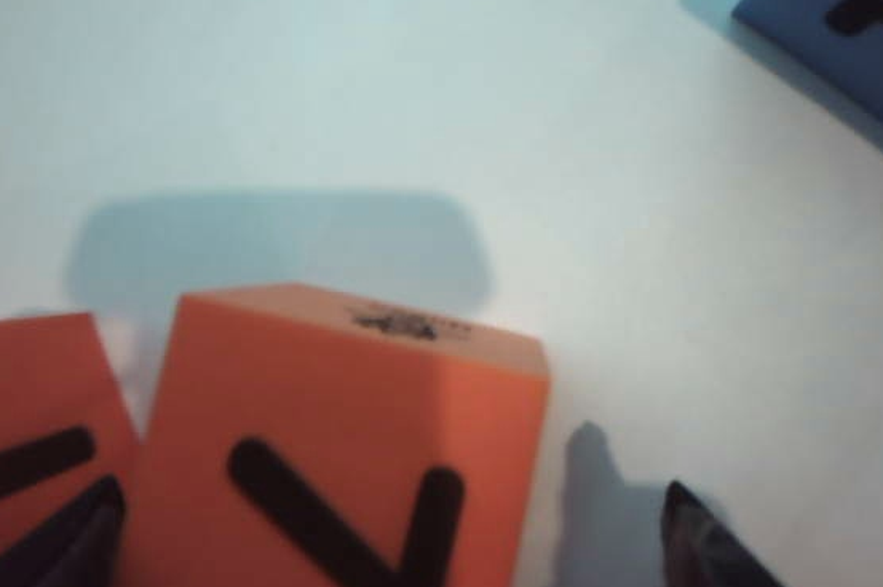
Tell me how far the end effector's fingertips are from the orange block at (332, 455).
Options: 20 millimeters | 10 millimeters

10 millimeters

